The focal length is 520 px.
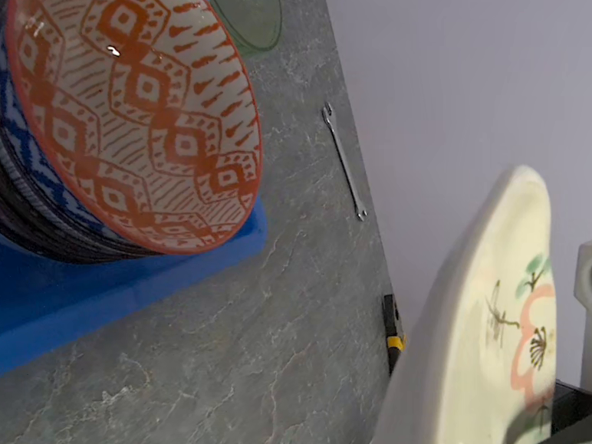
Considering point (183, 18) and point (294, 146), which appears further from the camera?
point (294, 146)

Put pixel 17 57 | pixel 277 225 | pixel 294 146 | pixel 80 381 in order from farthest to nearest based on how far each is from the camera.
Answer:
pixel 294 146 → pixel 277 225 → pixel 80 381 → pixel 17 57

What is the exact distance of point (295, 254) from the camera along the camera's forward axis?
0.518m

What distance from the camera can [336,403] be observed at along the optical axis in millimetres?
523

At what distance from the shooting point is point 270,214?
1.618 ft

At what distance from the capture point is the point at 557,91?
0.607 meters

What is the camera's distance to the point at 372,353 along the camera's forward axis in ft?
2.007

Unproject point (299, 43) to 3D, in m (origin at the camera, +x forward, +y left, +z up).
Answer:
(0.603, -0.010, 0.178)

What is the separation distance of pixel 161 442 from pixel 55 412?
0.248 feet

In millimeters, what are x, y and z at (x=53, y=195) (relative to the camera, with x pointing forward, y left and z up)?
(201, 85, 7)

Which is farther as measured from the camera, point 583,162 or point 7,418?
point 583,162

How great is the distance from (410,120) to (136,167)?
48.3 centimetres

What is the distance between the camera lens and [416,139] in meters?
0.681

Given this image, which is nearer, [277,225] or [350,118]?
[277,225]

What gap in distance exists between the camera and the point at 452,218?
0.677 m

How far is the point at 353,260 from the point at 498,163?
218 millimetres

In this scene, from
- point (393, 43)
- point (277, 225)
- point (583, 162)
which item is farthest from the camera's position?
point (393, 43)

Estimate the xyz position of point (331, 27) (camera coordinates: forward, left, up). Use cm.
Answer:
(67.8, -5.0, 21.9)

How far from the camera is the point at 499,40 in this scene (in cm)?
62.8

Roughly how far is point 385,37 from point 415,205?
19.9 centimetres

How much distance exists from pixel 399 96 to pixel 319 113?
0.131 m

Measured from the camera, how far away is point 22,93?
7.01 inches

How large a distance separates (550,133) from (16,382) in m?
0.593
